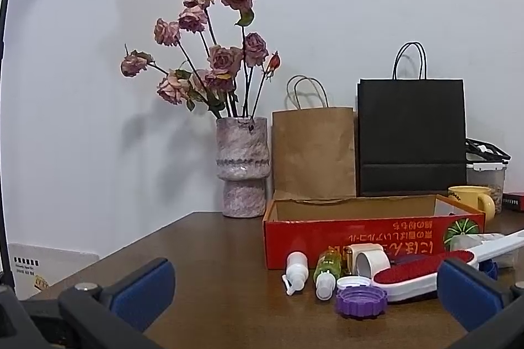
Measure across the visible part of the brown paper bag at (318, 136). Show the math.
True size ≈ 20.5 cm
Endpoints: (271, 138), (354, 136)
Size in pixels = √((354 − 271)² + (138 − 136)²) = 83 px
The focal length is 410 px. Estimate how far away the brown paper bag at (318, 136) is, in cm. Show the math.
Distance = focal length × true size ÷ size in pixels = 410 × 20.5 ÷ 83 = 101.3 cm
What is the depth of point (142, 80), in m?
1.078
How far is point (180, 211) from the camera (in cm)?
108.6
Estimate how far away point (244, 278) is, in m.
0.528
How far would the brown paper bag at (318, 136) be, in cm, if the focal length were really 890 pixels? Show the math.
Distance = focal length × true size ÷ size in pixels = 890 × 20.5 ÷ 83 = 219.8 cm
